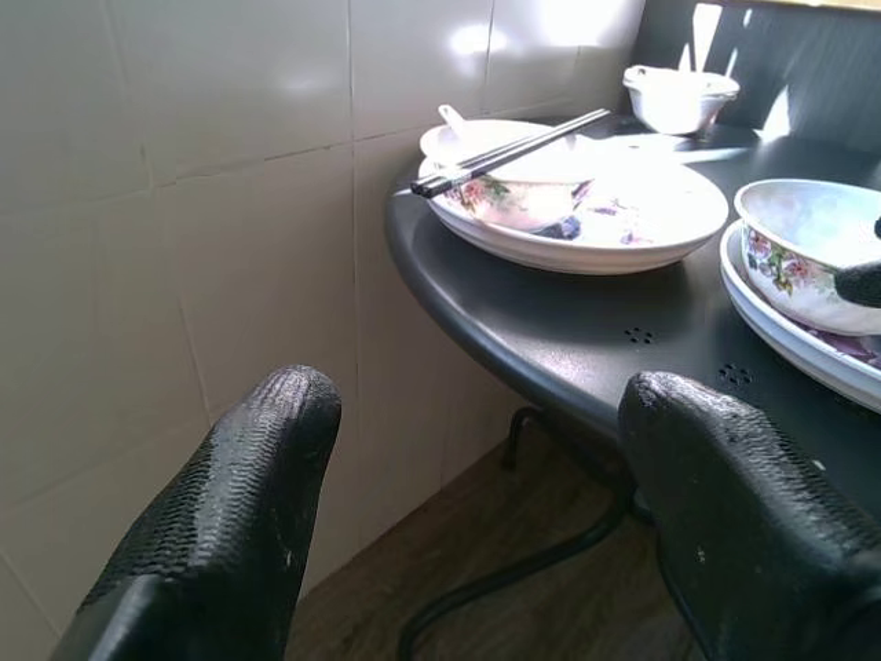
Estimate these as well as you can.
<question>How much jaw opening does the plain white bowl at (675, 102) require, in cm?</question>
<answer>10.7</answer>
